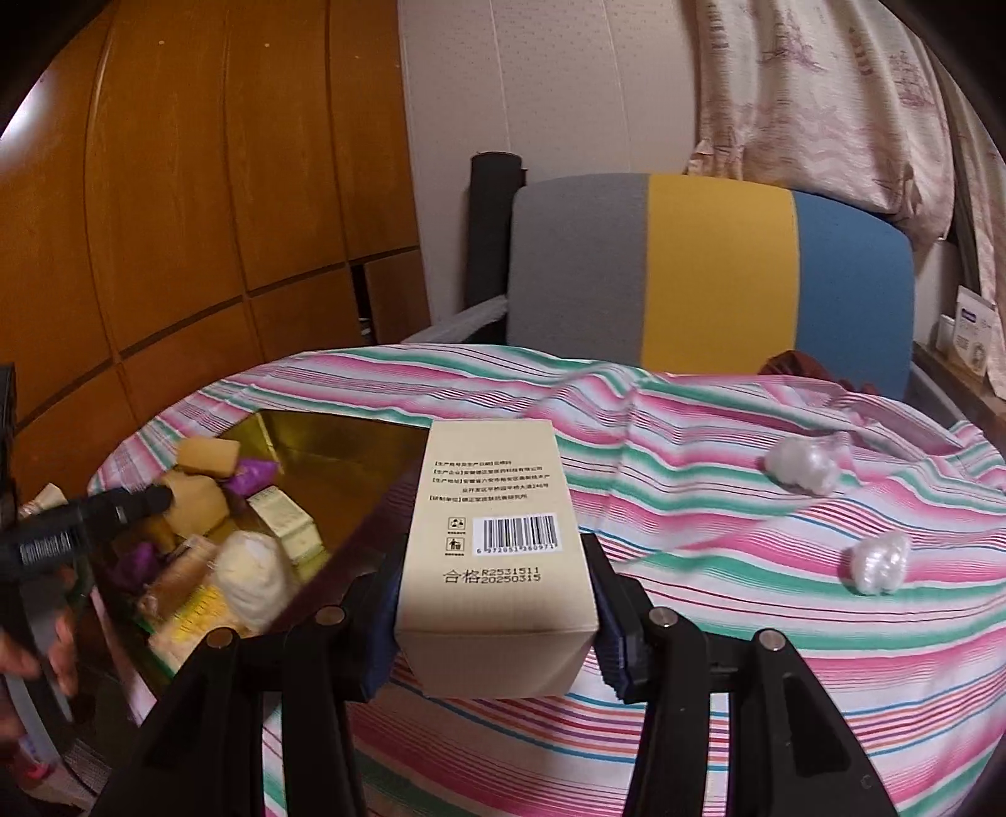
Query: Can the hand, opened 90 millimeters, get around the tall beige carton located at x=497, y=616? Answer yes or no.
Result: Yes.
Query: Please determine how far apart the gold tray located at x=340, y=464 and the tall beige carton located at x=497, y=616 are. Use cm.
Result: 32.9 centimeters.
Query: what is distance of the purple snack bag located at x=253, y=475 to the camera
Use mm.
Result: 319 millimeters.
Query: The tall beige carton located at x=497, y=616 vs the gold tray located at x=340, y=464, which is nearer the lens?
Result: The tall beige carton.
